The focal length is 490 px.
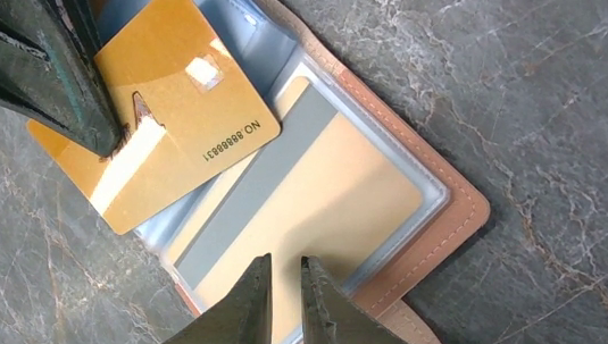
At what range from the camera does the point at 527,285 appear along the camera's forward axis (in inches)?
5.35

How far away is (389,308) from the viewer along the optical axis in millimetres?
150

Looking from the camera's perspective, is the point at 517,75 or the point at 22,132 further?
the point at 22,132

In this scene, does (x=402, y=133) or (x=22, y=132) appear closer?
(x=402, y=133)

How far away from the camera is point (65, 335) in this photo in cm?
22.6

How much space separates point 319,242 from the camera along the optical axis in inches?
5.98

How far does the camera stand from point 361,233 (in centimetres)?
14.6

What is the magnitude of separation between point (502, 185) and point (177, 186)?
0.104 meters

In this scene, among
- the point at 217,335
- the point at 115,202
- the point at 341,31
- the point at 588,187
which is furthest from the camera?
the point at 115,202

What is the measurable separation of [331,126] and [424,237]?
0.042m

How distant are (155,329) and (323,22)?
13.9 cm

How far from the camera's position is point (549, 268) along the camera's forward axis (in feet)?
0.437

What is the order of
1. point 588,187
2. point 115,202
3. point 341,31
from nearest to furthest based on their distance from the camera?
point 588,187 → point 341,31 → point 115,202

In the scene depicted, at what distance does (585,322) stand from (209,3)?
0.142 metres

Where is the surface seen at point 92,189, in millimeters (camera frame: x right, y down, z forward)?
(-79, 7, 182)

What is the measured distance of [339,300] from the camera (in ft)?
0.340

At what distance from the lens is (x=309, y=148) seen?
0.151 metres

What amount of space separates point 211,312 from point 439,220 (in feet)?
0.235

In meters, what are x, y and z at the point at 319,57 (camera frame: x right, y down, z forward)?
(0.005, -0.034, 0.151)

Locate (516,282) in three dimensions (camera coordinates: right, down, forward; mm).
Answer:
(60, 31, 137)

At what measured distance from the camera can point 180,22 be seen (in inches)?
5.92

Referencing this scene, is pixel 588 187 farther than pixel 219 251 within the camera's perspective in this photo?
No
